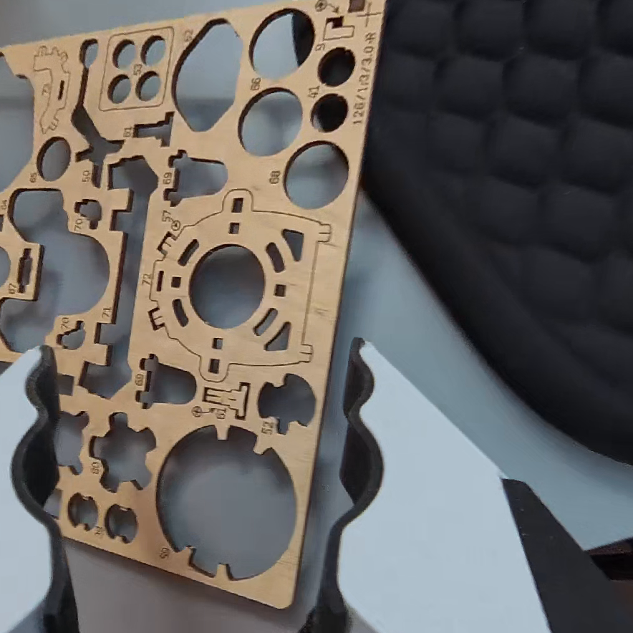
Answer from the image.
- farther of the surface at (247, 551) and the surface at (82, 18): The surface at (82, 18)
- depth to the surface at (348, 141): 0.161 m
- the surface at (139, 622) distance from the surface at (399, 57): 0.179 m
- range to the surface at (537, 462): 0.154 m
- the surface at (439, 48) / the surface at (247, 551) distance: 0.145 m
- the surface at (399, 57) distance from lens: 0.170 m
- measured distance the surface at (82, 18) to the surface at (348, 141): 0.134 m
